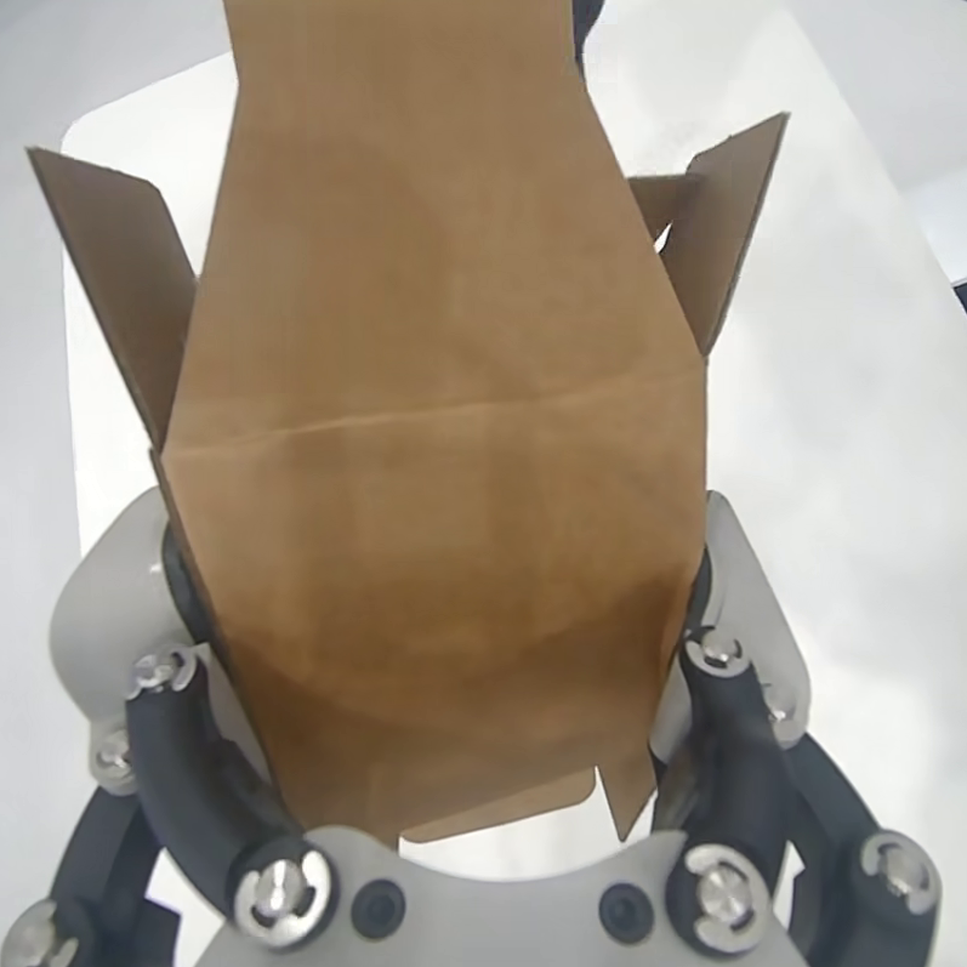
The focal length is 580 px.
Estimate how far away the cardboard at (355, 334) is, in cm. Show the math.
Actual size ≈ 9.0 cm
Edges: (83, 283), (704, 401)
Size in the image = √((704 - 83)² + (401 - 283)²) = 632 px
Depth = focal length × actual size / size in the image = 580 × 9.0 / 632 = 8.3 cm
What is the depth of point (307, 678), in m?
0.089
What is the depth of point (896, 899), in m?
0.063
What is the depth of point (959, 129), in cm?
96.9
